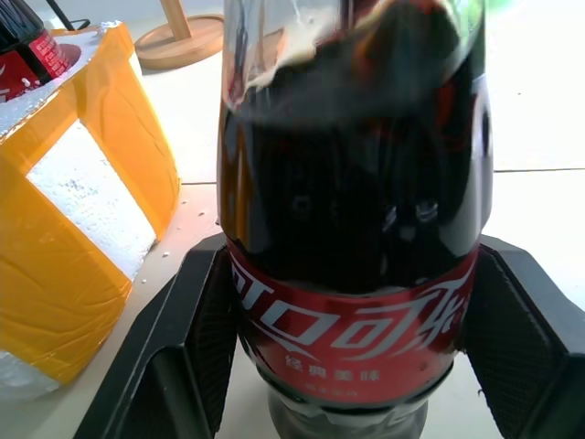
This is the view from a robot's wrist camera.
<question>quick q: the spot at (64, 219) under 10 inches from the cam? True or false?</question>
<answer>True</answer>
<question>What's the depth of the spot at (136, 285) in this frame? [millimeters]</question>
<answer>182 millimeters</answer>
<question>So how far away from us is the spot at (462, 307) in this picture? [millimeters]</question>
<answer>67 millimeters</answer>
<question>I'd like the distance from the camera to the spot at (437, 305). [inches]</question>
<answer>2.4 inches</answer>
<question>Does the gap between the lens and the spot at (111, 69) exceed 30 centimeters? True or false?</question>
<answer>False</answer>
